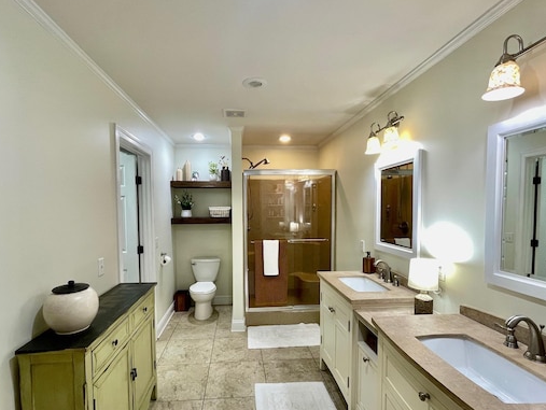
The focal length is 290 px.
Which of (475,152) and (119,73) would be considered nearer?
(475,152)

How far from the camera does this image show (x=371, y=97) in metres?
2.66

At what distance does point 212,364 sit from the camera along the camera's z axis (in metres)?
2.66

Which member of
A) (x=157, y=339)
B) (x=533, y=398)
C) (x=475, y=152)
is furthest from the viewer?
(x=157, y=339)

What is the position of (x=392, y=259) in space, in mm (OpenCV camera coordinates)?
(1012, 476, 2474)

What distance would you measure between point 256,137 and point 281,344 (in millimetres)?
2671

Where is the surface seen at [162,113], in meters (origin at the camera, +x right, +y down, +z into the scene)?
(-1.16, -0.94, 2.98)

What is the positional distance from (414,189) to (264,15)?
1.51 m

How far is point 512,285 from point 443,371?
25.2 inches

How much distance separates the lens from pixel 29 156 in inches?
50.9

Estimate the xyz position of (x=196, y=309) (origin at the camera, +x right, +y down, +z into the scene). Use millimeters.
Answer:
(-1041, 1416, 3741)

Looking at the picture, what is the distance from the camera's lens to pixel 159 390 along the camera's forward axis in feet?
7.48

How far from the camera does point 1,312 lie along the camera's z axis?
3.55 feet

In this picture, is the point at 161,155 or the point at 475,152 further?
the point at 161,155

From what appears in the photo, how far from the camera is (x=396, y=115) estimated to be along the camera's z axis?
239 centimetres

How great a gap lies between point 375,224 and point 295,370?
1.56m

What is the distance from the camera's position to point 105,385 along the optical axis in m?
1.35

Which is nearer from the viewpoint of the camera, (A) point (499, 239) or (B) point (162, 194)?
(A) point (499, 239)

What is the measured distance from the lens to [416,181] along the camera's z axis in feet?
6.96

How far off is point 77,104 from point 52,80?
9.4 inches

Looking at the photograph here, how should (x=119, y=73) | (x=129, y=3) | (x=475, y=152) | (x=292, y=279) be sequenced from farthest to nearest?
(x=292, y=279), (x=119, y=73), (x=475, y=152), (x=129, y=3)

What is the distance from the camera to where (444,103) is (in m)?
1.89

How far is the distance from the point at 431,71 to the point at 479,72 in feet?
1.40
